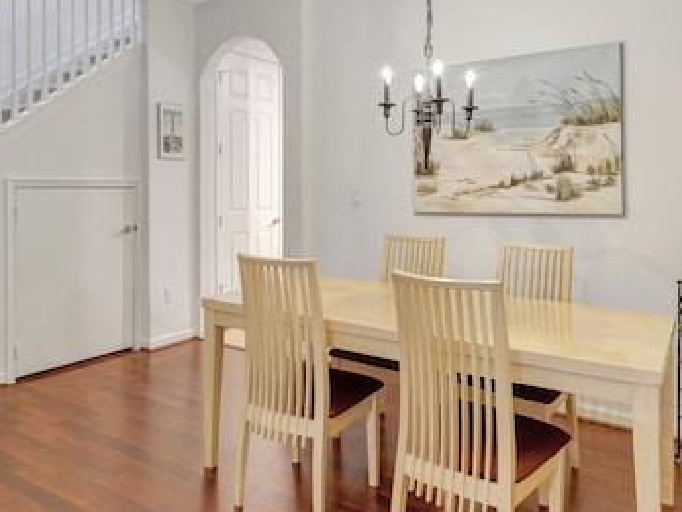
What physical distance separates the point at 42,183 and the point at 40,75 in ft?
3.28

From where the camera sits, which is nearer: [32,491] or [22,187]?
[32,491]

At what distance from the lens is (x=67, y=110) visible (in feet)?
13.3

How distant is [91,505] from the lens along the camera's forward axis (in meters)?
2.51

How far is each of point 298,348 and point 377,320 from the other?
0.32 m

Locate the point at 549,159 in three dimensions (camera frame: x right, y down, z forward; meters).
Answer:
(1.15, -0.54, 3.40)

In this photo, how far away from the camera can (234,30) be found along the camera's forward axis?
14.9 ft

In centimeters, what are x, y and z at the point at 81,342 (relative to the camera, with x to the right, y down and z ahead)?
(-182, 59, 433)

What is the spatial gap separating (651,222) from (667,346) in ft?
4.22

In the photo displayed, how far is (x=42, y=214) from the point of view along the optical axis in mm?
3983

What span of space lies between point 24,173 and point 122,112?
0.87 metres

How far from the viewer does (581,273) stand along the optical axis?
133 inches

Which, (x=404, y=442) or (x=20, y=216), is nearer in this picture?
(x=404, y=442)

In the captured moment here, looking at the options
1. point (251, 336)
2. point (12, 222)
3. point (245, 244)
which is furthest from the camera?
point (245, 244)

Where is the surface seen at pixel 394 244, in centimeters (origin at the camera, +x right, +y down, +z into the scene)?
(30, -7, 347)

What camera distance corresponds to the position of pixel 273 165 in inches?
222

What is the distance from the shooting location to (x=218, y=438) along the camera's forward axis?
288 cm

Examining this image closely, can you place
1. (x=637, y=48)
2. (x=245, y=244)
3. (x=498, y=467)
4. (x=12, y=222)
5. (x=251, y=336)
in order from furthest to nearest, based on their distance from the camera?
(x=245, y=244) > (x=12, y=222) > (x=637, y=48) > (x=251, y=336) > (x=498, y=467)

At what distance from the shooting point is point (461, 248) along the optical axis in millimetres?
3765

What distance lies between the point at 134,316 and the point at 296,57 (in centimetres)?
227

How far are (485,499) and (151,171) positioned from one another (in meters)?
3.49

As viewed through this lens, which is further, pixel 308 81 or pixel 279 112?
pixel 279 112

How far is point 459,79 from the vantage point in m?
3.64
